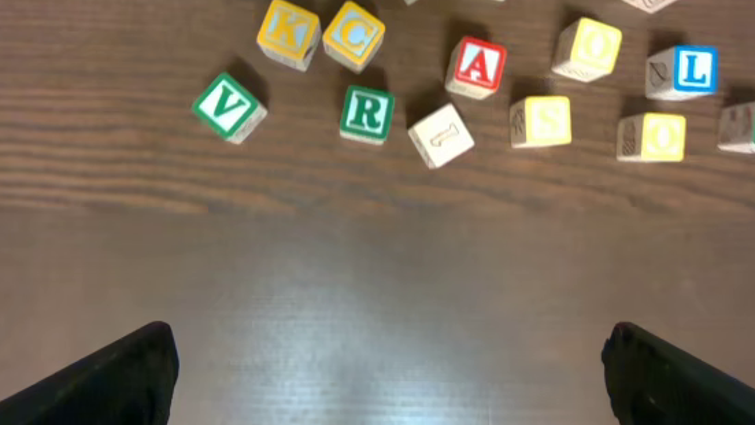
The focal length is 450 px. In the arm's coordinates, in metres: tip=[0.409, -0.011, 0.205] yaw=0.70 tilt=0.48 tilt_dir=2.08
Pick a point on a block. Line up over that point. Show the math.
Block: pixel (440, 135)
Where the gripper would land: (354, 242)
Gap right in the image ≈ 0.052 m
Gap up in the image ≈ 0.071 m
Image right, in the arm's axes = (cos(yaw), sin(yaw)) = (cos(0.70), sin(0.70)) = (0.765, 0.644)
Image up, in the arm's axes = (-sin(yaw), cos(yaw)) = (-0.644, 0.765)
Move = gap right * image right + gap up * image up = 0.052 * (0.765, 0.644) + 0.071 * (-0.644, 0.765) = (-0.006, 0.088) m
Target = tip + move = (0.409, -0.011) + (-0.006, 0.088) = (0.403, 0.077) m
Length of the move = sqrt((-0.006)^2 + 0.088^2) = 0.088 m
Already lined up (within 0.02 m)? 0.088 >= 0.02, so no
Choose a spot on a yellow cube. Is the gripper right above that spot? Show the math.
Yellow cube: pixel (540, 113)
Where the gripper would land: (354, 242)
Gap right in the image ≈ 0.117 m
Gap up in the image ≈ 0.087 m
Image right, in the arm's axes = (cos(yaw), sin(yaw)) = (cos(0.70), sin(0.70)) = (0.765, 0.644)
Image up, in the arm's axes = (-sin(yaw), cos(yaw)) = (-0.644, 0.765)
Move = gap right * image right + gap up * image up = 0.117 * (0.765, 0.644) + 0.087 * (-0.644, 0.765) = (0.033, 0.142) m
Target = tip + move = (0.409, -0.011) + (0.033, 0.142) = (0.442, 0.131) m
Length of the move = sqrt(0.033^2 + 0.142^2) = 0.146 m
Lined up (within 0.02 m)? 0.146 >= 0.02, so no
